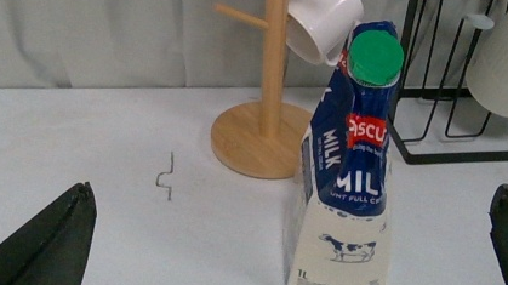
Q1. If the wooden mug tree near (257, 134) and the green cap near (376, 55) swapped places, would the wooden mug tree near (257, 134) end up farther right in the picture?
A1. Yes.

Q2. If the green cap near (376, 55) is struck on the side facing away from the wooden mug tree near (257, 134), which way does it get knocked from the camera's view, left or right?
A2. Left.

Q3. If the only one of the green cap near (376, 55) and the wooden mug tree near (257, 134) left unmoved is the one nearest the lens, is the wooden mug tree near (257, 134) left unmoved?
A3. No.

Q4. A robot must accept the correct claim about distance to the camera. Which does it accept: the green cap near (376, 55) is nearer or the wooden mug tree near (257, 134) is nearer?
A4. The green cap is nearer.

